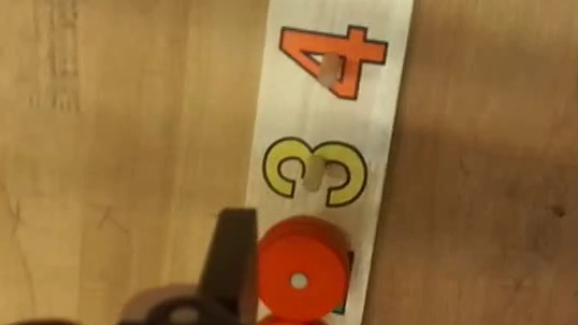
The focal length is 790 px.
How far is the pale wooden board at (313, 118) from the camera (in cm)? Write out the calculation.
True size ≈ 5.2 cm
Endpoints: (257, 111), (391, 130)
Apparent size = √((391 − 257)² + (130 − 111)²) = 135 px
Depth = focal length × true size ÷ apparent size = 790 × 5.2 ÷ 135 = 30.4 cm
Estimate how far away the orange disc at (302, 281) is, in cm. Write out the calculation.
True size ≈ 3.9 cm
Endpoints: (302, 217), (302, 321)
Apparent size = 321 − 217 = 104 px
Depth = focal length × true size ÷ apparent size = 790 × 3.9 ÷ 104 = 29.6 cm
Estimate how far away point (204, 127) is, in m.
0.321
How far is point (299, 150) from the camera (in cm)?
30.9
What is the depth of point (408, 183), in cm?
32.0
